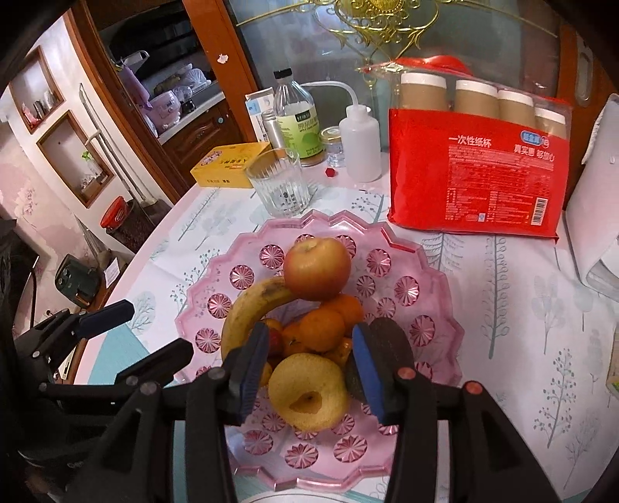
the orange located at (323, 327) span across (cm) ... 3.8
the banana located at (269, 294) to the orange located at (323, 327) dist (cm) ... 7.7
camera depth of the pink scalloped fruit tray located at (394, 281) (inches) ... 9.0
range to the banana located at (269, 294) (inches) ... 9.7
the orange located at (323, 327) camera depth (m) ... 0.195
